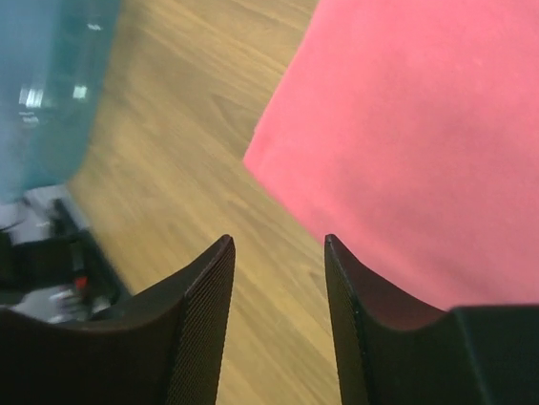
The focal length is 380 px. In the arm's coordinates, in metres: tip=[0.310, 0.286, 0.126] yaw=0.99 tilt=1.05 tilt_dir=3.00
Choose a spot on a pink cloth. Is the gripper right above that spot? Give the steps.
Pink cloth: at (424, 135)
Going straight down, the gripper lands at: (388, 227)
Gap right in the image: about 0.027 m
Gap up in the image: about 0.056 m
Image right, in the arm's axes = (cos(yaw), sin(yaw)) = (cos(0.99), sin(0.99)) = (0.549, 0.836)
Image up, in the arm's axes = (-sin(yaw), cos(yaw)) = (-0.836, 0.549)
Move = gap right * image right + gap up * image up = 0.027 * (0.549, 0.836) + 0.056 * (-0.836, 0.549) = (-0.032, 0.053) m
Target = tip + move = (0.310, 0.286) + (-0.032, 0.053) = (0.278, 0.339) m
Distance to move = sqrt((-0.032)^2 + 0.053^2) = 0.062 m
Lined up (within 0.02 m)? 0.062 >= 0.02, so no
